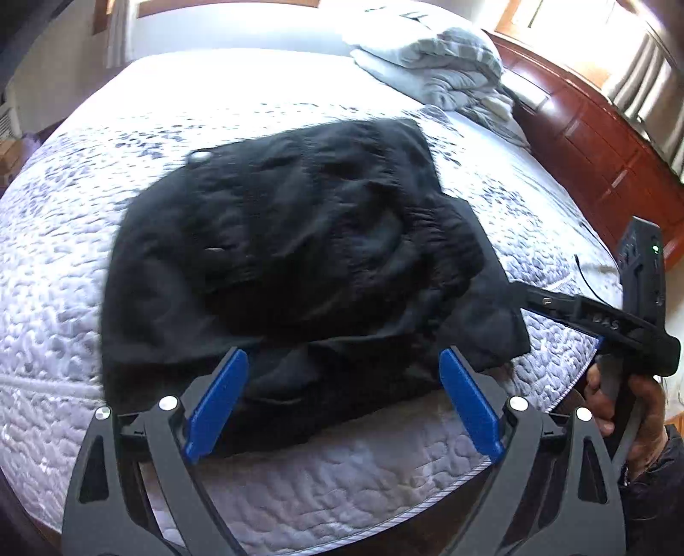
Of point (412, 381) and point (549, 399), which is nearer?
point (412, 381)

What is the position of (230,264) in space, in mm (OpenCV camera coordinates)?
(-72, -11, 156)

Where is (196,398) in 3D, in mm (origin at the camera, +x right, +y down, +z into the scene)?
(-52, 41, 75)

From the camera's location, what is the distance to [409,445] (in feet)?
0.648

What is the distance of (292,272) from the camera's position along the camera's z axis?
0.163 m

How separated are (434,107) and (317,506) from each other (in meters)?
0.969

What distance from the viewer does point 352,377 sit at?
171mm

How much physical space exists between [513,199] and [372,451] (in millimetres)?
622

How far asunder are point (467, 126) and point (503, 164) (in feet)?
0.832

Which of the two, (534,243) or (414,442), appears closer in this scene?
(414,442)

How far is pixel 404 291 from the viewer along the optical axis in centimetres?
17.8

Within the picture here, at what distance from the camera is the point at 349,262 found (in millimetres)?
168

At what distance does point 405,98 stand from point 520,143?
62.8cm

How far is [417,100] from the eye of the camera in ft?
2.697

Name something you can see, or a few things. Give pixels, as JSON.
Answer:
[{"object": "reddish-brown wooden headboard", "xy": [599, 141]}, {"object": "small pale round button", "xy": [200, 158]}, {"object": "white-and-grey quilted bedspread", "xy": [64, 265]}]

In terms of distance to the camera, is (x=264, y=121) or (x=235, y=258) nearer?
(x=235, y=258)

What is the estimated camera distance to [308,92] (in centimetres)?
63.0

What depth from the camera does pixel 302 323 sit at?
16.7 centimetres
